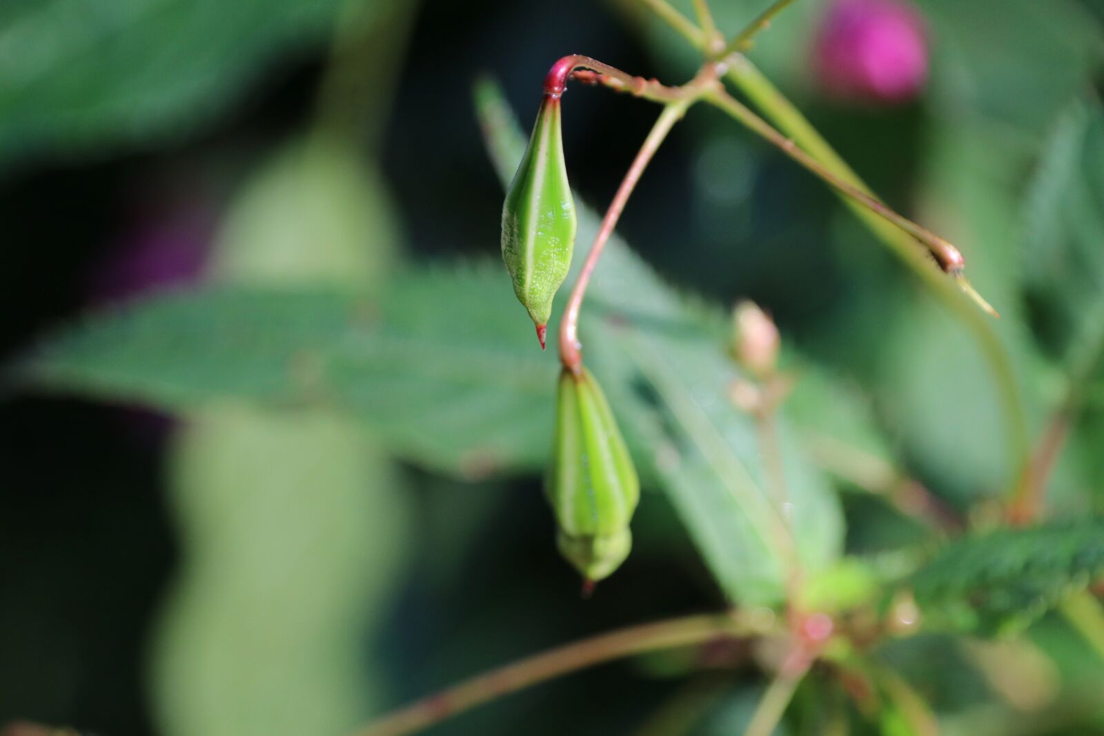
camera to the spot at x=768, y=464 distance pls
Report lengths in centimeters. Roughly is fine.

The depth is 19cm.

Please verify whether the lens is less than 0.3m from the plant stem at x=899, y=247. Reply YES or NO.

YES

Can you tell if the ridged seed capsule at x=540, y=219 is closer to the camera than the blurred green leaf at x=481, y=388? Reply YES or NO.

YES

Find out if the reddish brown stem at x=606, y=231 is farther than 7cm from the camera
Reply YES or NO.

YES

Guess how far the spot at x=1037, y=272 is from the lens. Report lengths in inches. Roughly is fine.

About 8in from the camera.

